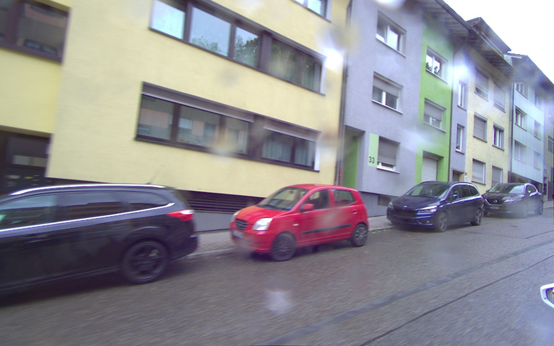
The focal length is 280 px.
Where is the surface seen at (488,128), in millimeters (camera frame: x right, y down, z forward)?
(14319, -3071, 19422)

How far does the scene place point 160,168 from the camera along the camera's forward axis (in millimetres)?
7318

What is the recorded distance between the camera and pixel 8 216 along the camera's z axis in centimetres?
378

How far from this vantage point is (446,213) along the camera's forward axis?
377 inches

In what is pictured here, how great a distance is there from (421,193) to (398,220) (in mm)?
1726

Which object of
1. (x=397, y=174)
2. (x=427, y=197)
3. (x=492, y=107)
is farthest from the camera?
(x=492, y=107)

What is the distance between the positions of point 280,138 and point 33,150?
6.90m

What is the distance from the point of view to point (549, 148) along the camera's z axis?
2861 cm

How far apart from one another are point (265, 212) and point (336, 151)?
582 centimetres

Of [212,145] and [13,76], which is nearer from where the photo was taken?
[13,76]

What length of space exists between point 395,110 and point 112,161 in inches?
458

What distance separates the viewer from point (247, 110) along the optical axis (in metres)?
8.97

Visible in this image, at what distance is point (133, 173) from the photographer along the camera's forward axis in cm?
697

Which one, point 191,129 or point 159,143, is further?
point 191,129

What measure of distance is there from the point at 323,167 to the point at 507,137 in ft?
62.4

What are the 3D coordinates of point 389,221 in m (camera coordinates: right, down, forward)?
(4.14, 1.64, 10.61)

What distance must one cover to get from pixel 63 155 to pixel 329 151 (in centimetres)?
799

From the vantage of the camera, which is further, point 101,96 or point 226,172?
point 226,172

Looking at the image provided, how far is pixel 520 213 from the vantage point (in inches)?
519

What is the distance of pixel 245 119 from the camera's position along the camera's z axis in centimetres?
944

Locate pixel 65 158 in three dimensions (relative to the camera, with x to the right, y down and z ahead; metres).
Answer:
(-4.67, -0.34, 6.21)

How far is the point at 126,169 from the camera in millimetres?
6869

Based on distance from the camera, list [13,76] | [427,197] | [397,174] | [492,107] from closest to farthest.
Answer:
[13,76]
[427,197]
[397,174]
[492,107]
